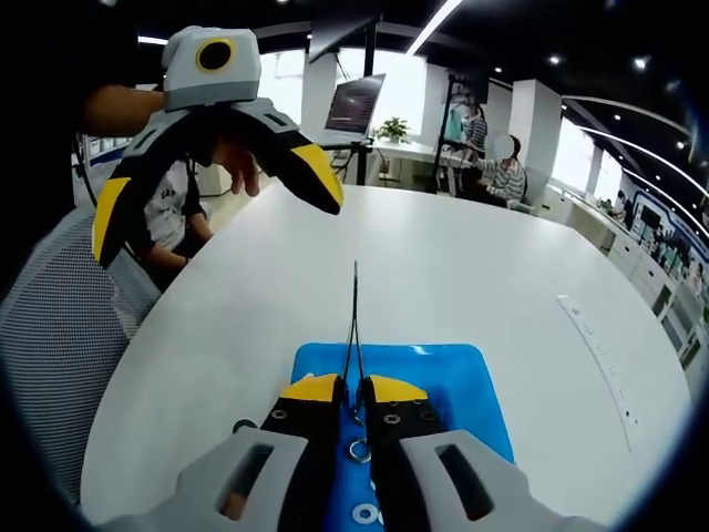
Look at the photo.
(1) Estimate depth: pixel 476,207.
A: 97.7 cm B: 59.4 cm
Solution: B
(2) Compare the depth of the container at 455,381 and pixel 335,284; which is closer to the camera?
A: pixel 335,284 B: the container at 455,381
Solution: B
(3) Which one is closer to the lens, pixel 280,137 or pixel 489,319, in this image?
A: pixel 489,319 B: pixel 280,137
Solution: B
